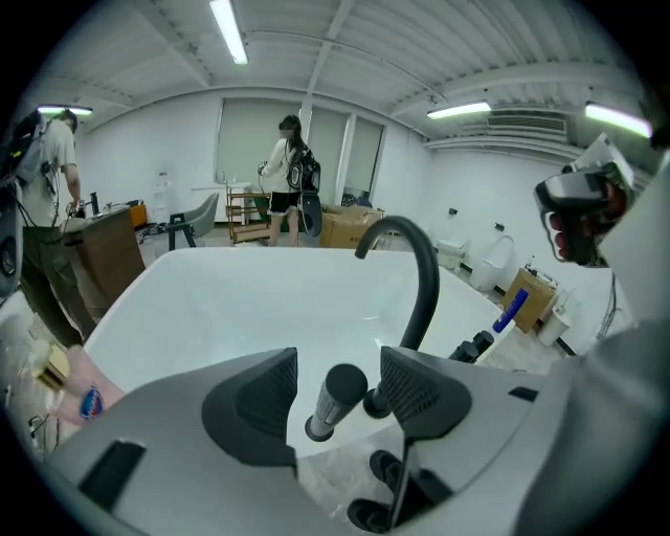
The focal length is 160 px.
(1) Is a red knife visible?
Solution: no
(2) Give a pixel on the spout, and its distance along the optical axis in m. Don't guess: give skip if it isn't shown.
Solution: (426, 284), 0.16 m
